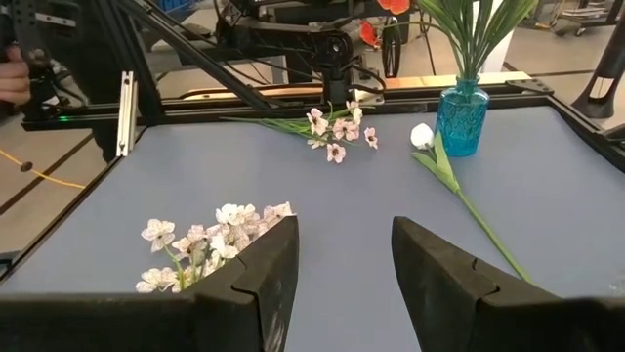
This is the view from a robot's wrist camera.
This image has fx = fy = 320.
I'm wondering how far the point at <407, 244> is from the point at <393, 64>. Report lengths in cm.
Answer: roughly 139.0 cm
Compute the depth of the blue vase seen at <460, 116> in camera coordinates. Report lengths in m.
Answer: roughly 0.424 m
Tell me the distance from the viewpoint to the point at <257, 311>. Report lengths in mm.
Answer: roughly 60 mm
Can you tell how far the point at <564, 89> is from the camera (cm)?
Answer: roughly 248.4 cm
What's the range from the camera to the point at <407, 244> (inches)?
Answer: roughly 3.6 in
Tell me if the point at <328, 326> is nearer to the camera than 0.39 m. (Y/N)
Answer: Y
